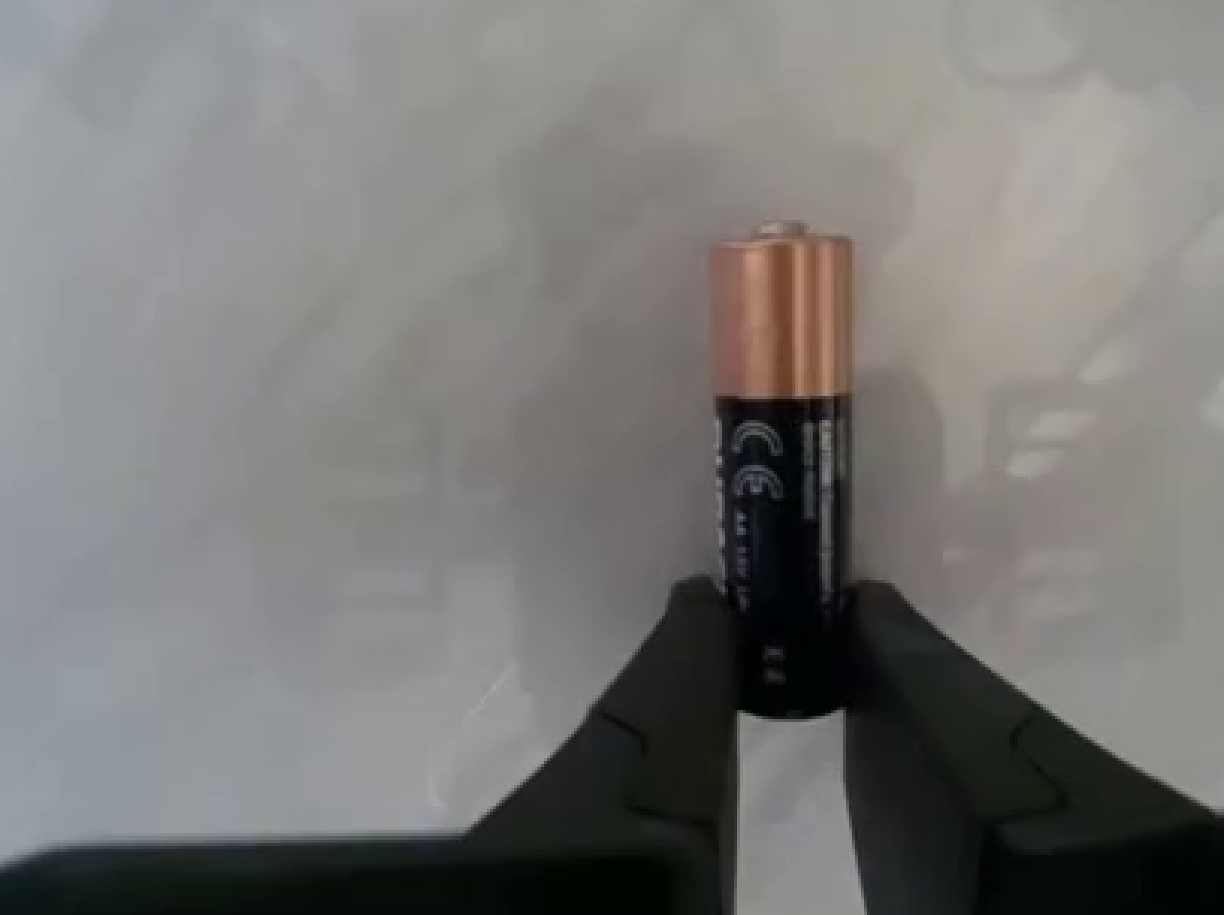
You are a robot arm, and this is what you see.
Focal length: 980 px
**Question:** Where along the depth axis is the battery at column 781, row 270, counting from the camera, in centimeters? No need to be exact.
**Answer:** I'd say 9 centimeters.

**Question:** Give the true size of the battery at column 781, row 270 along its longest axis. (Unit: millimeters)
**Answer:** 46 millimeters.

